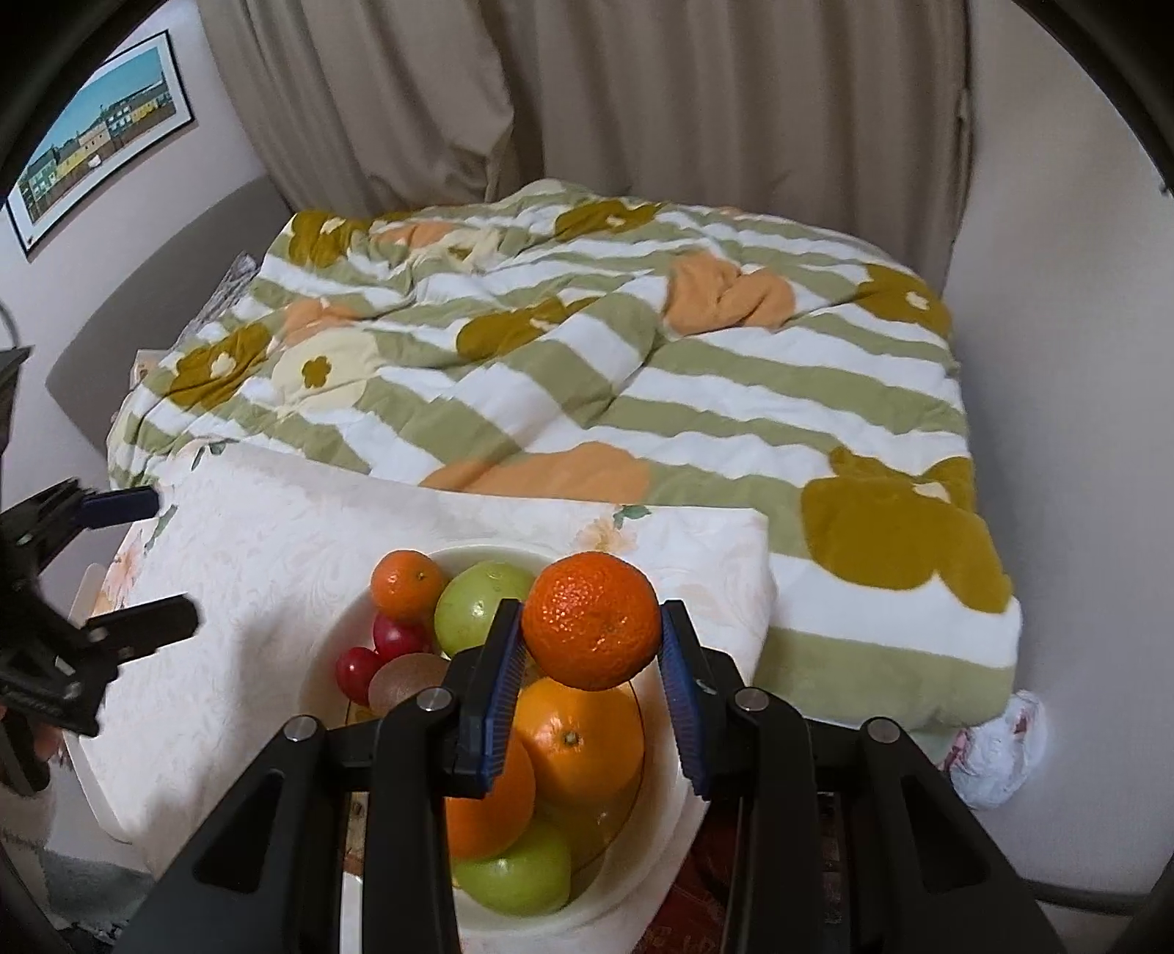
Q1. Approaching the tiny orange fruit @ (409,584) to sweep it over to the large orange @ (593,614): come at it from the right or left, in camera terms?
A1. left

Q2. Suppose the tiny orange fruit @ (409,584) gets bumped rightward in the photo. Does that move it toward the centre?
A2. yes

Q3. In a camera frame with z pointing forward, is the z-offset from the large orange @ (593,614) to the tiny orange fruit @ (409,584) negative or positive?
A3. positive

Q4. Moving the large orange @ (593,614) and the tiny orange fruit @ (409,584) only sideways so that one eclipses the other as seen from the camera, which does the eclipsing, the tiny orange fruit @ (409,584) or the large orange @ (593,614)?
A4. the large orange

